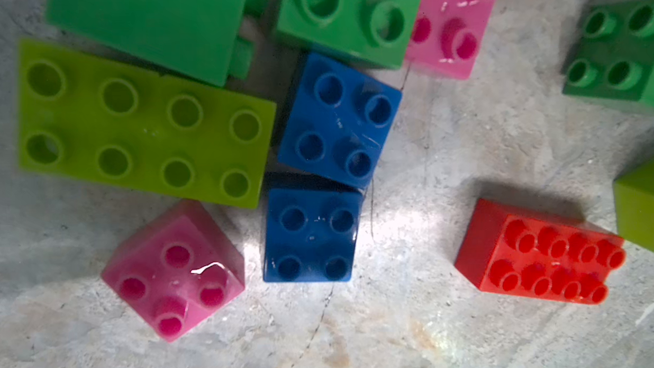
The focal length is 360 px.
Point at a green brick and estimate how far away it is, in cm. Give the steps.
Position in the image: (118, 124)
Opposite edges: (126, 187), (149, 70)
Span in pixels = sqrt((149 - 126)^2 + (187 - 70)^2) = 119 px
Physical span ≈ 3.0 cm
Depth = focal length * physical span / span in pixels = 360 * 3.0 / 119 = 9.1 cm
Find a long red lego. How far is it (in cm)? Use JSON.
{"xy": [535, 254], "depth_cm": 14.8}
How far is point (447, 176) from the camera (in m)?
0.149
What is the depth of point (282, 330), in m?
0.151
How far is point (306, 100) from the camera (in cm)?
10.3
